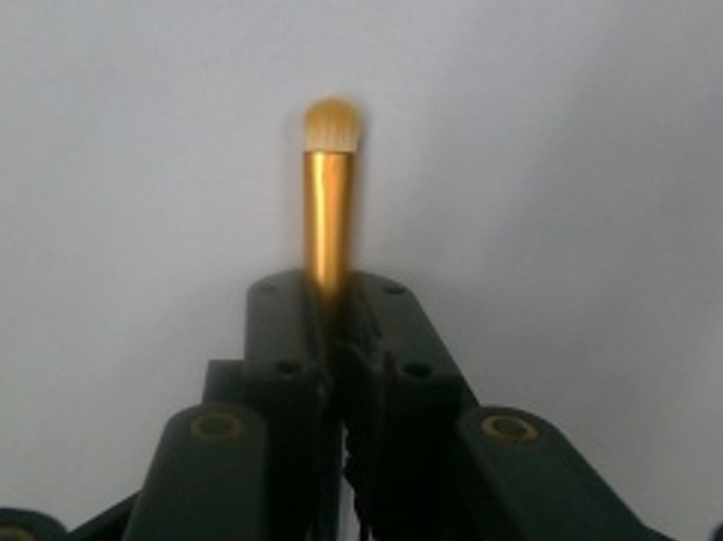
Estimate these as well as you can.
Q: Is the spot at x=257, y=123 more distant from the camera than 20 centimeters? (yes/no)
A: no
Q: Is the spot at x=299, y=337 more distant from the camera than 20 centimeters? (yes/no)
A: no
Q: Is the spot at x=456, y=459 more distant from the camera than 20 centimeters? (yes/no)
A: no
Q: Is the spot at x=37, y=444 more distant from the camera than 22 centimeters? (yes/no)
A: no
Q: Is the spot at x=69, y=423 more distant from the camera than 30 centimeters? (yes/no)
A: no
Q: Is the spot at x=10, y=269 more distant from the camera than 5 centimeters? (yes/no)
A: yes
